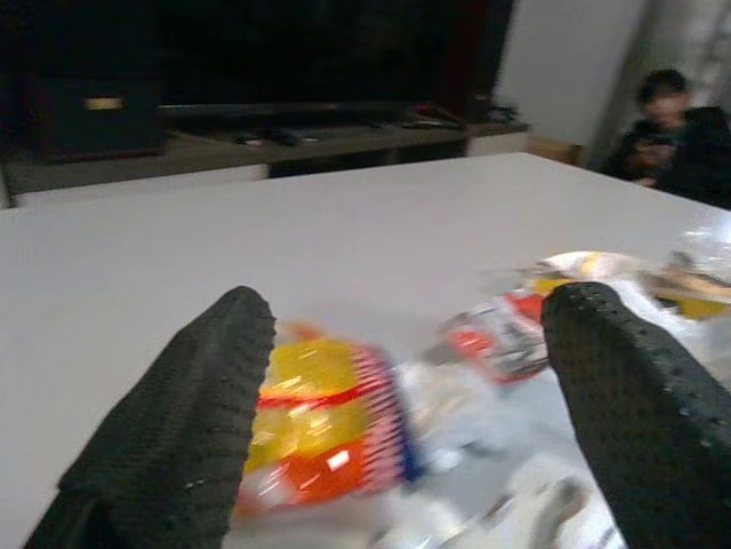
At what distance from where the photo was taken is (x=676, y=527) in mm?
61

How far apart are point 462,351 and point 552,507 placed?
91 millimetres

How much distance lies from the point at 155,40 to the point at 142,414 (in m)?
0.963

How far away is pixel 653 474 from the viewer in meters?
0.065

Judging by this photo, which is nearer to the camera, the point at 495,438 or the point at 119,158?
the point at 495,438

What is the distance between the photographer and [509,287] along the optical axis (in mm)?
398

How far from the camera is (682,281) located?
1.062 feet

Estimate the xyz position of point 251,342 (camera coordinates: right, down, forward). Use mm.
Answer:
(-23, 13, 90)

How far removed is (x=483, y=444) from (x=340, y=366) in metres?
0.079

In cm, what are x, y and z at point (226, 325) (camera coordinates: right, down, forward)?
(-2.5, 0.9, 8.0)

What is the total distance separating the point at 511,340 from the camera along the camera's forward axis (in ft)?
0.898

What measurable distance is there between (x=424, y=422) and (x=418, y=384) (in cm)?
2.4

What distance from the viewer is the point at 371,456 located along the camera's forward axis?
0.664 ft

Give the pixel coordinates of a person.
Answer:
(673, 137)

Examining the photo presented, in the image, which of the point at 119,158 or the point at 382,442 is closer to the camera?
the point at 382,442

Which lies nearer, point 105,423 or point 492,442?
point 105,423

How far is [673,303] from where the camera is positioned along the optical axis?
325 mm

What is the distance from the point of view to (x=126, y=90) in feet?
2.767
